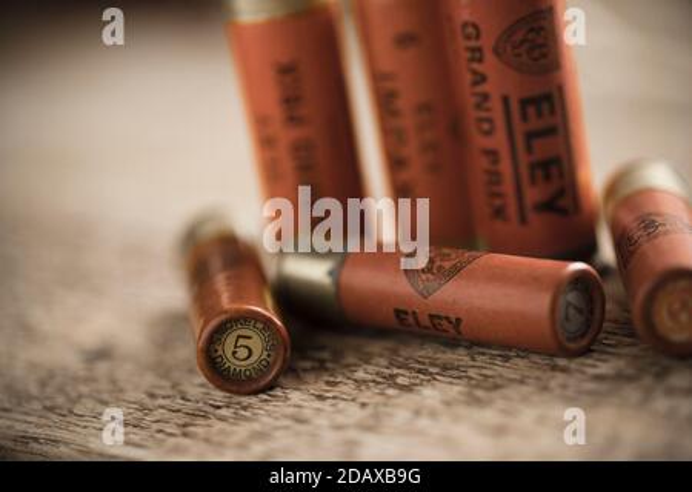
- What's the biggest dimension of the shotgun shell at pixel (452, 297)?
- I'd put the shotgun shell at pixel (452, 297) at 0.060 m.
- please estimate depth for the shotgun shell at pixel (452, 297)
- Roughly 0.246 m from the viewpoint.
